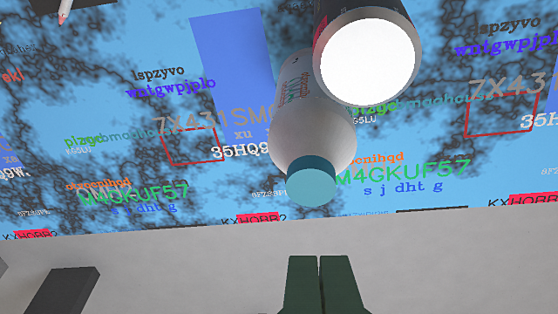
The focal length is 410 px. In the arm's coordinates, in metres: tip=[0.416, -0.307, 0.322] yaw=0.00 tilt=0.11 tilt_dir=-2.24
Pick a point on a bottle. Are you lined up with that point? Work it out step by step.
Bottle: at (309, 133)
Where the gripper would land: (318, 26)
Offset right in the picture ≈ -0.004 m
Offset up in the picture ≈ -0.027 m
Picture right, in the arm's axes = (cos(yaw), sin(yaw)) = (cos(0.00), sin(0.00)) = (1.000, 0.000)
Picture up, in the arm's axes = (-sin(yaw), cos(yaw)) = (0.000, 1.000)
Move = offset right * picture right + offset up * picture up = -0.004 * (1.000, 0.000) + (-0.027) * (0.000, 1.000) = (-0.004, -0.027) m
Goal = tip + move = (0.416, -0.307) + (-0.004, -0.027) = (0.412, -0.334) m
Length of the move = sqrt((-0.004)^2 + (-0.027)^2) = 0.027 m
Lined up (within 0.02 m)? 0.027 >= 0.02, so no
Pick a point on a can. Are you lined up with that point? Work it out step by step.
Can: at (364, 51)
Where the gripper would land: (318, 26)
Offset right in the picture ≈ 0.020 m
Offset up in the picture ≈ 0.036 m (measured in the arm's xy plane; from this camera angle, the point appears below the landing spot)
Picture right, in the arm's axes = (cos(yaw), sin(yaw)) = (cos(0.00), sin(0.00)) = (1.000, 0.000)
Picture up, in the arm's axes = (-sin(yaw), cos(yaw)) = (0.000, 1.000)
Move = offset right * picture right + offset up * picture up = 0.020 * (1.000, 0.000) + 0.036 * (0.000, 1.000) = (0.020, 0.036) m
Goal = tip + move = (0.416, -0.307) + (0.020, 0.036) = (0.436, -0.271) m
Length of the move = sqrt(0.020^2 + 0.036^2) = 0.041 m
Lined up (within 0.02 m)? 0.041 >= 0.02, so no
